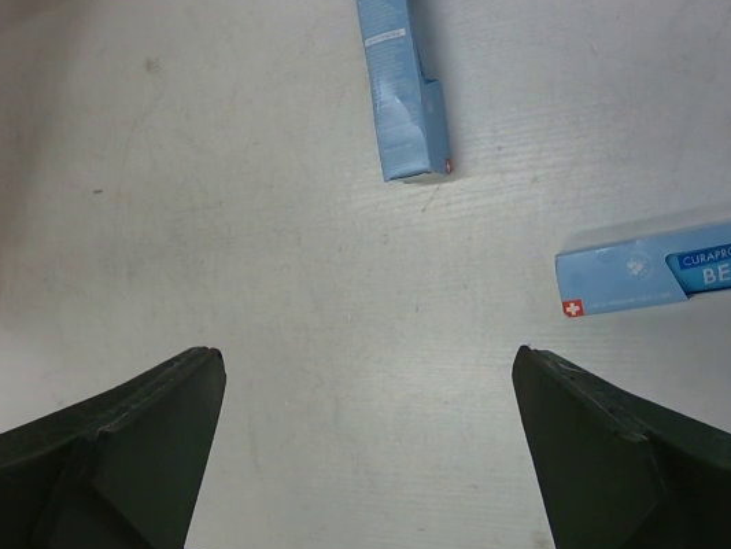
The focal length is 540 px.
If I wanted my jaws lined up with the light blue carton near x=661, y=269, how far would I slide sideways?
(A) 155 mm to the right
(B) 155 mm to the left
(A) 155 mm to the right
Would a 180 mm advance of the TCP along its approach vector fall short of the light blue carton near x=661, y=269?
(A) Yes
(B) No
(B) No
